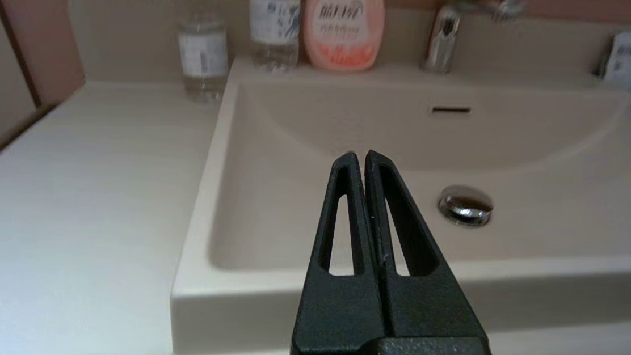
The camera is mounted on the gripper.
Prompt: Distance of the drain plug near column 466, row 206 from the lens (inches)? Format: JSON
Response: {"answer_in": 17.7}

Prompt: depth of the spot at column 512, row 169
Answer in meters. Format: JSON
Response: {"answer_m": 0.532}

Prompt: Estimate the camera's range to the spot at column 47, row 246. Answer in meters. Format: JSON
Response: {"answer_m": 0.292}

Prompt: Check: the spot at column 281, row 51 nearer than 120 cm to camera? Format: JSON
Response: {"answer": true}

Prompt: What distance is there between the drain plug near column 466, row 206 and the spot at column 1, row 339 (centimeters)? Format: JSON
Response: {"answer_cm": 43.9}

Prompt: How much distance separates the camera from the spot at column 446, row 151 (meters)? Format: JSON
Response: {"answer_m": 0.523}

